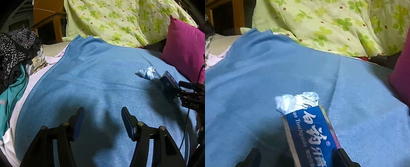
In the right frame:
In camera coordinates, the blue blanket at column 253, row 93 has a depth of 27.1 cm.
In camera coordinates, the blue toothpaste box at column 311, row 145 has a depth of 10.5 cm.
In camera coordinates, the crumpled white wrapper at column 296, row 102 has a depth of 20.7 cm.
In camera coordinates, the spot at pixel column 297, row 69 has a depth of 38.8 cm.
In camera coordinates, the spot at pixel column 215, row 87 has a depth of 29.1 cm.
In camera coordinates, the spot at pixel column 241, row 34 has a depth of 79.2 cm.
